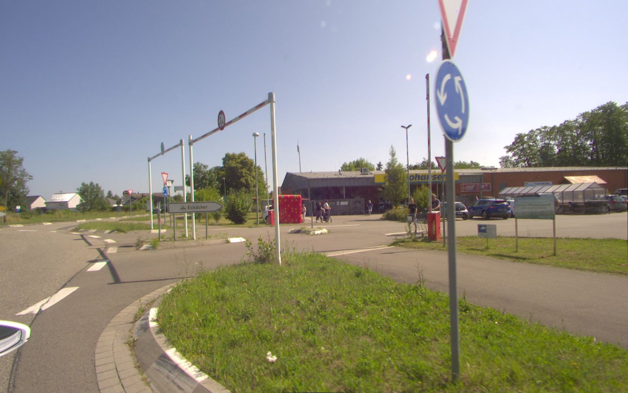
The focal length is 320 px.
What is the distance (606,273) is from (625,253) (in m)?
2.83

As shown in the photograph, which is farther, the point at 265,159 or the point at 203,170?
the point at 203,170

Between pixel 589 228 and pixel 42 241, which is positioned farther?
pixel 589 228

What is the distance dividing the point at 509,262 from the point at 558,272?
1.28 m

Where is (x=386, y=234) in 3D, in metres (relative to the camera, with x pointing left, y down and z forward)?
(-3.32, 1.44, 14.79)

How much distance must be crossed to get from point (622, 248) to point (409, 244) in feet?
19.6

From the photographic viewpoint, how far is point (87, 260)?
8543mm

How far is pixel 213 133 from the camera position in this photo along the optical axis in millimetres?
10713

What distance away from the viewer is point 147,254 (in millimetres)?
9615

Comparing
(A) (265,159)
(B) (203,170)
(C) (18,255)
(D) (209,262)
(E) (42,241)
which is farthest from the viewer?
(B) (203,170)

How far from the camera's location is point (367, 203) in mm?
37853

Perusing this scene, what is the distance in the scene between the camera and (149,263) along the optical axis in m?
8.11

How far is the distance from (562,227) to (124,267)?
19134 millimetres

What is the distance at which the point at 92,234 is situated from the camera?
15836 millimetres

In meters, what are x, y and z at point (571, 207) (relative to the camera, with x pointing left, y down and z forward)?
(-22.62, 0.43, 28.23)

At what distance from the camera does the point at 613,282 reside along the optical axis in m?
6.07

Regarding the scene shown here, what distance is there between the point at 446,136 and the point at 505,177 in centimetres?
5680

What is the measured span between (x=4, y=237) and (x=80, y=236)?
3.44m

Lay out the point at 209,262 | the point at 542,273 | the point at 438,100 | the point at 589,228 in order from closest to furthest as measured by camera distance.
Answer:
the point at 438,100
the point at 542,273
the point at 209,262
the point at 589,228

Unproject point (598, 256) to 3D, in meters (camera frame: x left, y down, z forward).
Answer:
(-7.44, 1.36, 8.42)

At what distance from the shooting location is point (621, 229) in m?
14.2

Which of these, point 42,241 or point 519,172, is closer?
point 42,241

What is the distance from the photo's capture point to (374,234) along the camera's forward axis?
49.2 ft
